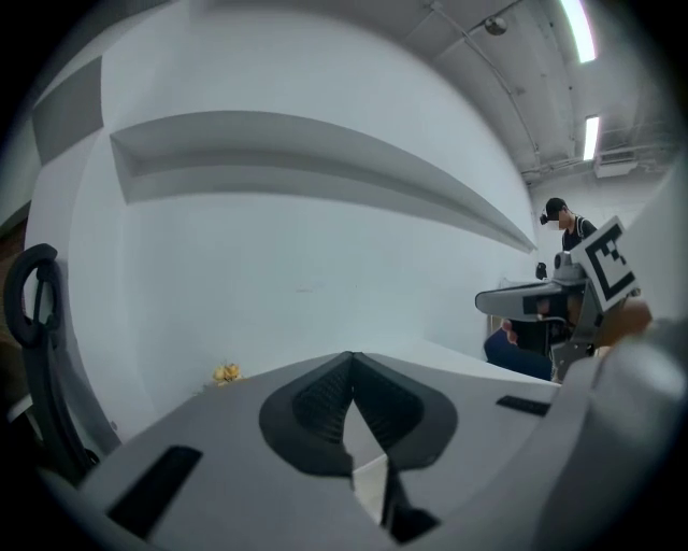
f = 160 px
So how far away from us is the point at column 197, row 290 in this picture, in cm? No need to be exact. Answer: 34 cm
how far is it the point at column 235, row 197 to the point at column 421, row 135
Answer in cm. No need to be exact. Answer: 69 cm
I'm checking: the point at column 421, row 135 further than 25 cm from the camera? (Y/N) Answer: Y
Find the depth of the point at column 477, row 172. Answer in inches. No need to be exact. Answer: 27 in
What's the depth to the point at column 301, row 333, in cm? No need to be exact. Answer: 46 cm
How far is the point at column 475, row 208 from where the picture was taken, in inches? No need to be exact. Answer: 34 in
